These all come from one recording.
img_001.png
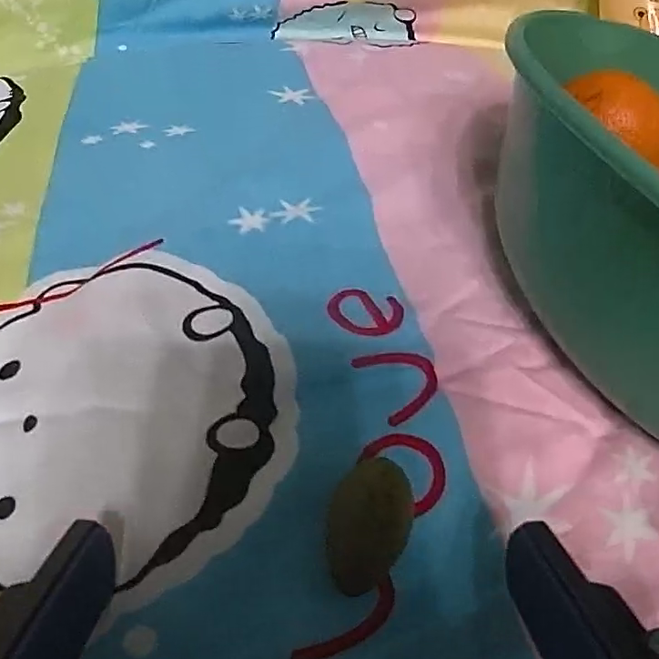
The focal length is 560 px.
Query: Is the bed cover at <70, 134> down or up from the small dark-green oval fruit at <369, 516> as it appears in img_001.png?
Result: up
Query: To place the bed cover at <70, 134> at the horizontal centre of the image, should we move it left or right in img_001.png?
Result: right
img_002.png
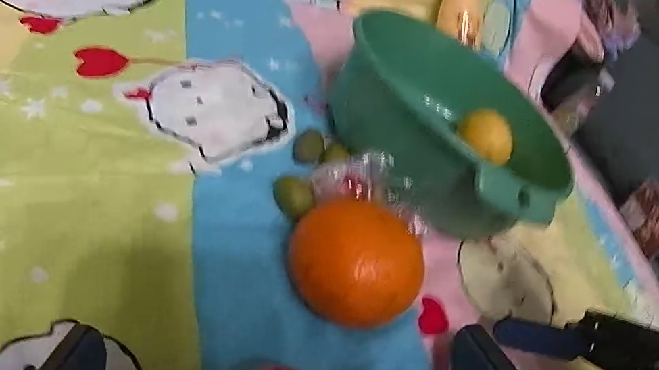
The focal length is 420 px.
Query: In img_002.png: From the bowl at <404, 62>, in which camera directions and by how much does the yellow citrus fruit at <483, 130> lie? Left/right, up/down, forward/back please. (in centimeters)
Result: right 6.1, down 6.5, back 2.8
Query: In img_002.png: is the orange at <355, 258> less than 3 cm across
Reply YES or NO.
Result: NO
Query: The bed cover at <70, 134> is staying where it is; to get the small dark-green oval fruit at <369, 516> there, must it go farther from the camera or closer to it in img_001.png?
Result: farther
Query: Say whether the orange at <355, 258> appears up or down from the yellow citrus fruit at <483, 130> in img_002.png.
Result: down
